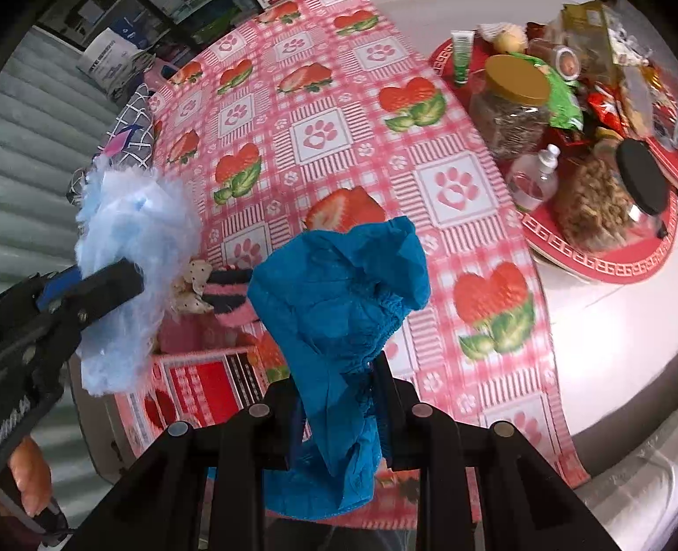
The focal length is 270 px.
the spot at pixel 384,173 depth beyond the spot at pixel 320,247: 16.2 centimeters
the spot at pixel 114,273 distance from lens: 8.5 centimeters
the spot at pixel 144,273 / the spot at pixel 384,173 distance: 24.7 centimeters
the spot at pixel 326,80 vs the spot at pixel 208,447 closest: The spot at pixel 208,447
